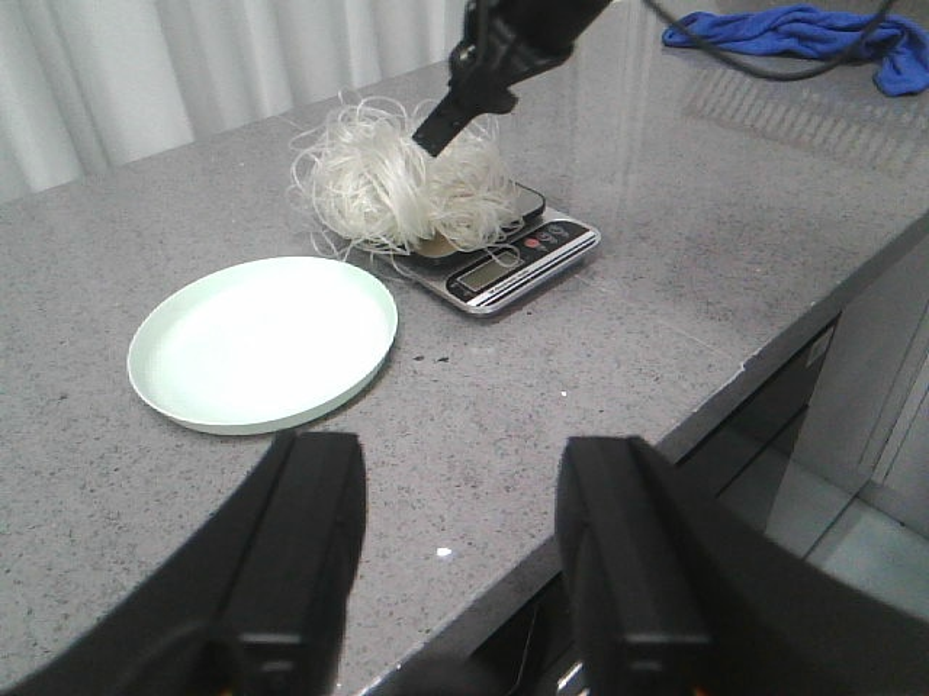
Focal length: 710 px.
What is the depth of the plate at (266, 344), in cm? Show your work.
Physical size ≈ 17.9 cm
Edge pixels: (130, 379), (396, 313)
Size in the image = sqrt((396 - 130)^2 + (379 - 313)^2) = 274 px
Depth = focal length * physical size / size in the image = 710 * 17.9 / 274 = 46.4 cm
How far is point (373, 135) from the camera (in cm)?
54.5
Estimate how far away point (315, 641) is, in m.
0.08
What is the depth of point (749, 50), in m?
0.98
